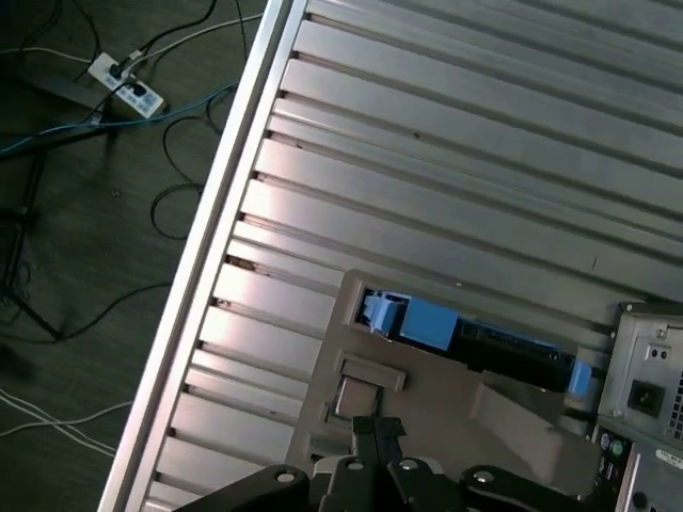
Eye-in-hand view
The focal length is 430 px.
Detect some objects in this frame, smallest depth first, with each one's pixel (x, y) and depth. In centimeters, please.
1. white power strip: [147, 105]; 117.2 cm
2. black cable: [38, 32]; 119.0 cm

